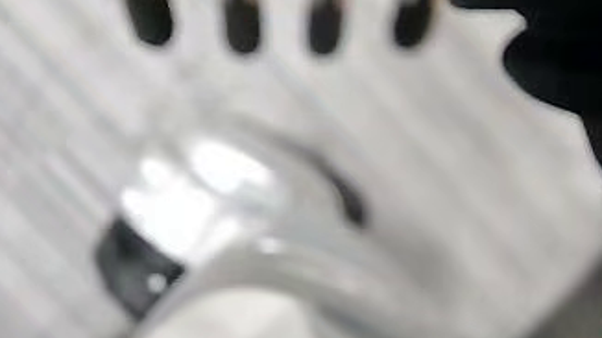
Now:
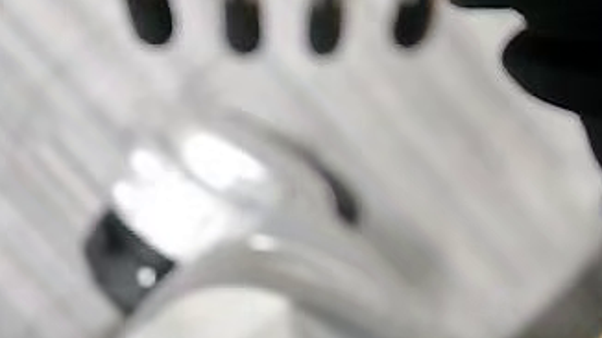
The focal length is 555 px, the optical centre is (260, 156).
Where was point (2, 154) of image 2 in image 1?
[11, 165]
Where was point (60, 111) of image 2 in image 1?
[66, 121]
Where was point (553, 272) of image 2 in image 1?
[562, 269]
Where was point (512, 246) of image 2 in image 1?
[521, 244]
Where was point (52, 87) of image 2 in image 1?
[58, 98]
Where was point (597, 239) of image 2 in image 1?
out of view
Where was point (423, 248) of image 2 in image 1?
[432, 248]
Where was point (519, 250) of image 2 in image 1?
[528, 248]
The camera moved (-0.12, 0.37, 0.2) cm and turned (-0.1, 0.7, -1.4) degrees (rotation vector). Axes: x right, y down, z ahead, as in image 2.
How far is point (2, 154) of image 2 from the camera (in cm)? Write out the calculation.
In image 1: (11, 165)
Lens distortion: small
Corrected for the turn = (11, 165) rotated by (0.1, -0.7, 1.4) degrees = (3, 158)
Disparity in y = 158 - 154 = 4 px, too small to triangulate
Depth by eye ≈ 54.0 cm
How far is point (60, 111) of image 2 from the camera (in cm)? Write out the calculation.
In image 1: (66, 121)
Lens distortion: small
Corrected for the turn = (66, 121) rotated by (0.1, -0.7, 1.4) degrees = (59, 115)
Disparity in y = 115 - 111 = 4 px, too small to triangulate
Depth by eye ≈ 54.4 cm
